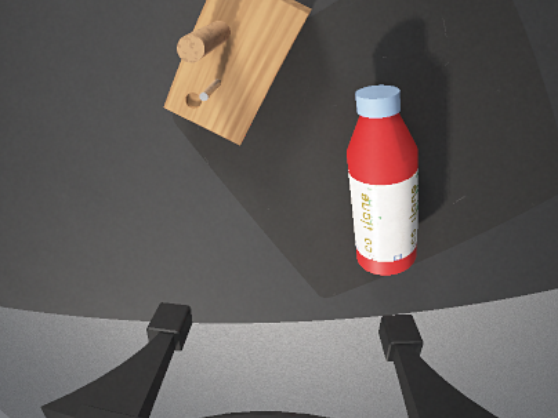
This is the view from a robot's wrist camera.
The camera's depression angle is 54 degrees.
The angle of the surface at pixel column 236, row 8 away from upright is 90 degrees.
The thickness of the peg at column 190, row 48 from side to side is 1.5 cm.
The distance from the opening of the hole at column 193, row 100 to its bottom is 0.4 cm.
